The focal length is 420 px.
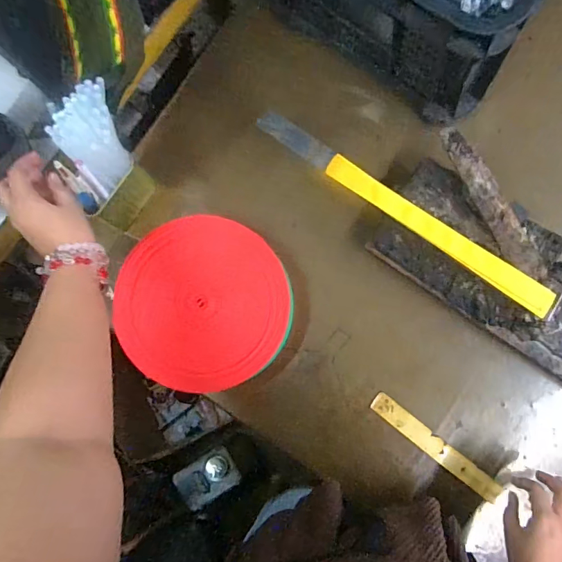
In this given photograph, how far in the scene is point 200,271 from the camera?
0.60m

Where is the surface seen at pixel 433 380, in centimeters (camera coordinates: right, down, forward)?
(22.1, 14.4, 57.7)

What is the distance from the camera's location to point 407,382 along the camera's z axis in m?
0.58

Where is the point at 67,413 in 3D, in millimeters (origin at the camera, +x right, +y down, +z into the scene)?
(-166, 105, 340)

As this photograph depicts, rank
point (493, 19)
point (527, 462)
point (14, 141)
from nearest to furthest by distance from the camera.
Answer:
point (493, 19), point (527, 462), point (14, 141)

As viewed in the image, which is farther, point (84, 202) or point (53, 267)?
point (84, 202)

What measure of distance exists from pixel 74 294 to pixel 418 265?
16.24 inches

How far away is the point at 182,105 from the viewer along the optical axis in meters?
0.68

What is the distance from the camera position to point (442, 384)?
1.880 ft

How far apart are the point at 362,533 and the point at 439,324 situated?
0.996 ft

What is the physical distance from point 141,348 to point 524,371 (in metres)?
0.53

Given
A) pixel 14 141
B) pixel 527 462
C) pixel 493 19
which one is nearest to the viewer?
pixel 493 19

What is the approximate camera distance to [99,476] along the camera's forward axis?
313 mm

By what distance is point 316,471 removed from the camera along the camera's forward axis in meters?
0.58

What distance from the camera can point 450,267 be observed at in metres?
0.55

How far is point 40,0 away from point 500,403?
0.84 metres

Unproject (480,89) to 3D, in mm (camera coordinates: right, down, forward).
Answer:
(275, -260, 583)

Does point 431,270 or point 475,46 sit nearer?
point 475,46

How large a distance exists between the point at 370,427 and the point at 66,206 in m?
0.47

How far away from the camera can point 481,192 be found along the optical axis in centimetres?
52.5

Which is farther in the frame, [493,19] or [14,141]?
[14,141]

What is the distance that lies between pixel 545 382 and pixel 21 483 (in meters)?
0.60

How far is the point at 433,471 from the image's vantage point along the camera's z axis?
0.55 metres
